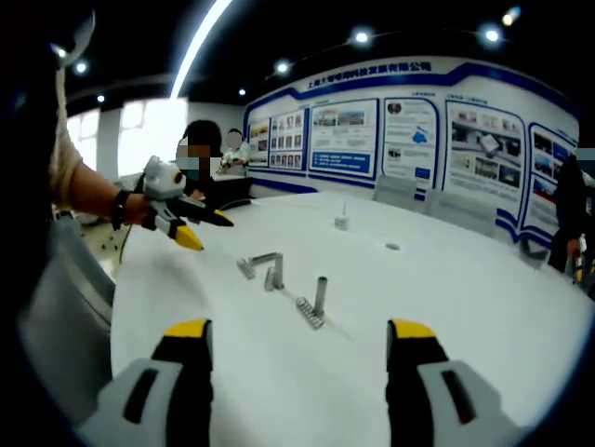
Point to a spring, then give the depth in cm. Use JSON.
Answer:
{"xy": [307, 312], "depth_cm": 24.3}

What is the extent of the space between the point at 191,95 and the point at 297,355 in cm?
520.1

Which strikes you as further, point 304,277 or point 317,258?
point 317,258

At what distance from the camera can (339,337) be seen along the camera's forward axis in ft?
0.67

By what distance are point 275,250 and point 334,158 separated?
2482mm

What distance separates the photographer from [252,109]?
13.002 ft

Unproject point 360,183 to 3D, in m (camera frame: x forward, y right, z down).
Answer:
(2.392, 0.771, -0.602)

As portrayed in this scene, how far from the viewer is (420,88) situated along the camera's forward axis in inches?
55.72

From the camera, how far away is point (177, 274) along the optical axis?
297 mm

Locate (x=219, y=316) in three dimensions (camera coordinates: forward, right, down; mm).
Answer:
(223, -106, 112)

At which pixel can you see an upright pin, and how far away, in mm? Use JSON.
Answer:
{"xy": [321, 296], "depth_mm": 228}

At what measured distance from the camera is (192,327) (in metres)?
0.12

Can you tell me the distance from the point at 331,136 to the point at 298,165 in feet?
2.73

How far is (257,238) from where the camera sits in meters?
0.47

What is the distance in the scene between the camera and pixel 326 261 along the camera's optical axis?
0.39m

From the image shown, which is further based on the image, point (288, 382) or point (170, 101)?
point (170, 101)

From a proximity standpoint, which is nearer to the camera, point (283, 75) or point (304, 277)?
point (304, 277)

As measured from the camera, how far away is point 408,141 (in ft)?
5.75

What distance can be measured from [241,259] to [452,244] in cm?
62.9
